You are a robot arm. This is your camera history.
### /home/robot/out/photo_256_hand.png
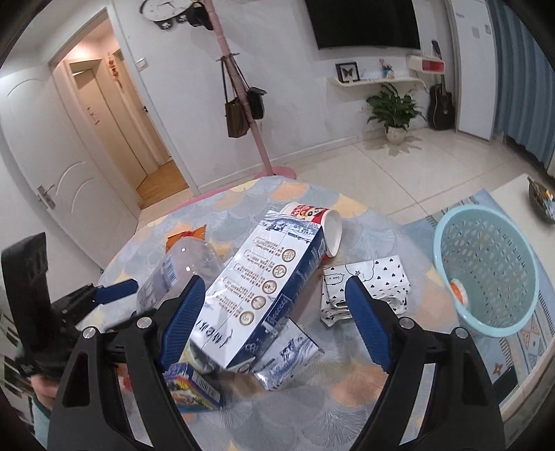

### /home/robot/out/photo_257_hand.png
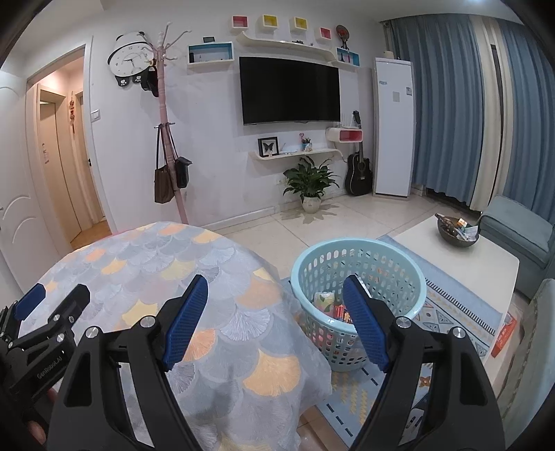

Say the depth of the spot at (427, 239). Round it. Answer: About 0.9 m.
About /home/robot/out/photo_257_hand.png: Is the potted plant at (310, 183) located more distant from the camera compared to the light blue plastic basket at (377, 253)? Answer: Yes.
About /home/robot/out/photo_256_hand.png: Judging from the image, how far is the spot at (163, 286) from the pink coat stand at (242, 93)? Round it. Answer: About 1.3 m.
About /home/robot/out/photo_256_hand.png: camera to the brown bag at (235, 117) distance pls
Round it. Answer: About 1.2 m.
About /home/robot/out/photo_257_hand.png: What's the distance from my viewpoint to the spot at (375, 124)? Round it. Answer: About 2.1 m.
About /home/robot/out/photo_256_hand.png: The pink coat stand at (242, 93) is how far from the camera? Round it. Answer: About 1.1 m.
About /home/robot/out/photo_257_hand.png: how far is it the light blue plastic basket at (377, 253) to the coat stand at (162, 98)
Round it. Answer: About 1.5 m.
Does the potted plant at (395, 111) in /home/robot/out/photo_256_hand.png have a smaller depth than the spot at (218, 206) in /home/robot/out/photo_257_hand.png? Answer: Yes.
